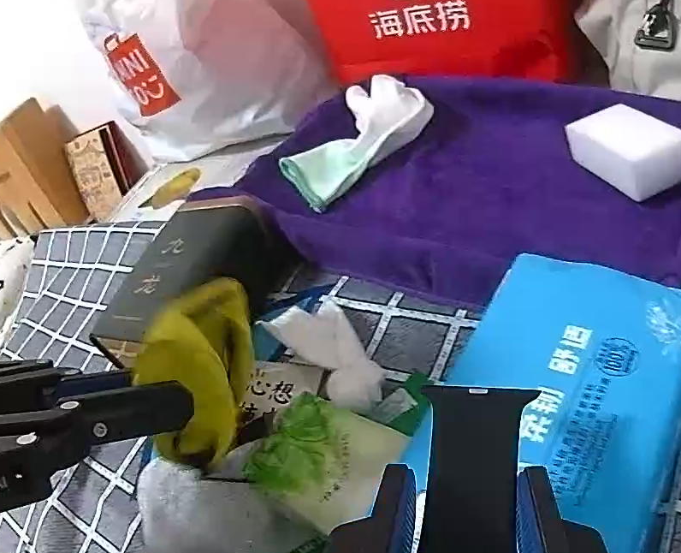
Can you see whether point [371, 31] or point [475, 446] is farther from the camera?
point [371, 31]
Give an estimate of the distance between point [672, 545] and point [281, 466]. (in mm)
169
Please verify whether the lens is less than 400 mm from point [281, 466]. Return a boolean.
True
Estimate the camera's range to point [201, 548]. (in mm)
235
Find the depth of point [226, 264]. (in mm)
321
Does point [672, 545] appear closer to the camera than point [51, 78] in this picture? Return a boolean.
True
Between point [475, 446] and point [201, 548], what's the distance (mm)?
184
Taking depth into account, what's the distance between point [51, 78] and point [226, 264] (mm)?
858
